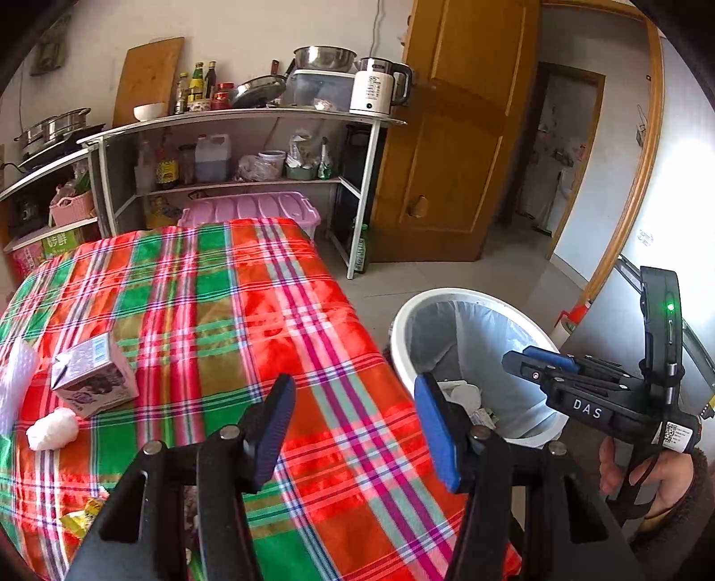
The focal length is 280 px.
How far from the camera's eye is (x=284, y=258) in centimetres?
36.7

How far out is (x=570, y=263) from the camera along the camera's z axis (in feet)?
6.188

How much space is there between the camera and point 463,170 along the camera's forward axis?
119.4 centimetres

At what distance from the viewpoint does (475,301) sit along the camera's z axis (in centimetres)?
37.4

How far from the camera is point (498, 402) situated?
357mm

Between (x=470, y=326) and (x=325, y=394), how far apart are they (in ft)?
0.869

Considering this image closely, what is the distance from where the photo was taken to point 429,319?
0.368 meters

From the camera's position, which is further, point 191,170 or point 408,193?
point 408,193

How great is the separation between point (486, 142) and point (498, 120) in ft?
0.503

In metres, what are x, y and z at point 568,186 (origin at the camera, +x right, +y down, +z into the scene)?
(2.778, -1.564, 2.483)

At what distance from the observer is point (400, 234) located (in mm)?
1340

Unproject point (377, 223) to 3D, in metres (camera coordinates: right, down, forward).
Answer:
(0.115, -0.399, 1.264)

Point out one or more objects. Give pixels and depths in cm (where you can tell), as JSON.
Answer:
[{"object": "white crumpled wad", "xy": [52, 428]}, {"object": "small purple-grey carton", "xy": [92, 373]}, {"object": "yellow wrapper", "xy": [83, 516]}, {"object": "plaid tablecloth", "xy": [215, 313], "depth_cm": 26.7}]

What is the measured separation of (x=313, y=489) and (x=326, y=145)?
1.262 m

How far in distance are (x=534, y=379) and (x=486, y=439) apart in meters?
0.136

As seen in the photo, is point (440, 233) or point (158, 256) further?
point (440, 233)

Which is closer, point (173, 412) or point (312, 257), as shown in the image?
point (173, 412)

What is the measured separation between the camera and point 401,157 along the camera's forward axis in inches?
42.36
